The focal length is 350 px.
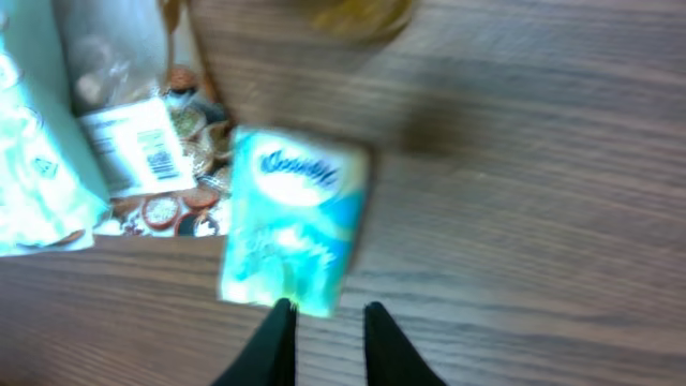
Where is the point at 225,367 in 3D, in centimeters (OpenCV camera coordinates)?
(-6.9, 10.6, 20.8)

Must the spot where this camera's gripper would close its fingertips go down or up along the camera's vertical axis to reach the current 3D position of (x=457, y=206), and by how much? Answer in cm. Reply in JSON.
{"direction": "up", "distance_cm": 2.8}

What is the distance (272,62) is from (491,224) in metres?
0.119

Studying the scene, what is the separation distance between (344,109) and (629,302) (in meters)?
0.141

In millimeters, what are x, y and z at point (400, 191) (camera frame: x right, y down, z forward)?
(27, 0, 154)

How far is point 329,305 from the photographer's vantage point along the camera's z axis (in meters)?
0.144

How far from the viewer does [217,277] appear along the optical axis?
0.194 metres

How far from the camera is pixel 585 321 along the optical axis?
145mm

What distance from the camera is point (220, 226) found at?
0.538 feet

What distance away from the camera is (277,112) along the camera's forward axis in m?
0.161

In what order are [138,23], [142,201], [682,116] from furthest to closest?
[142,201], [138,23], [682,116]

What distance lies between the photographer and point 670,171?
0.125 m

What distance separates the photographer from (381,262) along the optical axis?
0.540 feet

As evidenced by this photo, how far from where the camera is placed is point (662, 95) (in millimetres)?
121

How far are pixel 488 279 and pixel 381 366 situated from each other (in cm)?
10.4

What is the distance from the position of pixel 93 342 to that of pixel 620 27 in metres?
0.335

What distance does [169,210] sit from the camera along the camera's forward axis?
0.168 m

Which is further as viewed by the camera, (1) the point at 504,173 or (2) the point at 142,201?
(2) the point at 142,201

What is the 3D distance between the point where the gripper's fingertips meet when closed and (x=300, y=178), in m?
0.053

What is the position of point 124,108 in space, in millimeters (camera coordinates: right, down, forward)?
(-90, -34, 144)

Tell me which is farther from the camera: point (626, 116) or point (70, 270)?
point (70, 270)

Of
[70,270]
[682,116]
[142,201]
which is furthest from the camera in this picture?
[70,270]

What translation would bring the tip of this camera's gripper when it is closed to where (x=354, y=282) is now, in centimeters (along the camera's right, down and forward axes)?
(0.7, 1.0, 7.6)

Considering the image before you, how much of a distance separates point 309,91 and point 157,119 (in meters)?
0.065

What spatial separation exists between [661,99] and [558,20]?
0.147ft

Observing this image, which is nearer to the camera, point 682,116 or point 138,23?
point 682,116

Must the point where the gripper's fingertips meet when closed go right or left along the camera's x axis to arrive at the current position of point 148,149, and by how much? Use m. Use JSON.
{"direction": "left", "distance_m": 0.081}
